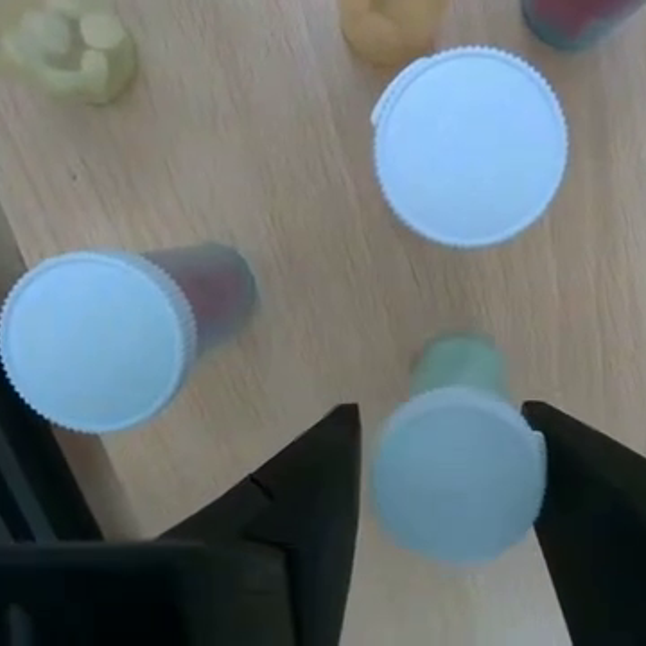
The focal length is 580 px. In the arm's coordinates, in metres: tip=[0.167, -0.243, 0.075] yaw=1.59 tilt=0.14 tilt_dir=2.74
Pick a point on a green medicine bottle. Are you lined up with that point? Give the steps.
Green medicine bottle: at (456, 476)
Where the gripper would land: (440, 429)
Offset right in the picture ≈ -0.001 m
Offset up in the picture ≈ 0.002 m
Picture right, in the arm's axes = (cos(yaw), sin(yaw)) = (cos(1.59), sin(1.59)) = (-0.019, 1.000)
Picture up, in the arm's axes = (-sin(yaw), cos(yaw)) = (-1.000, -0.019)
Move = offset right × picture right + offset up × picture up = -0.001 × (-0.019, 1.000) + 0.002 × (-1.000, -0.019) = (-0.002, -0.001) m
New position = tip + move = (0.167, -0.243) + (-0.002, -0.001) = (0.165, -0.244) m
Length of the move = √((-0.002)² + (-0.001)²) = 0.002 m
Lined up (within 0.02 m)? 0.002 < 0.02, so yes
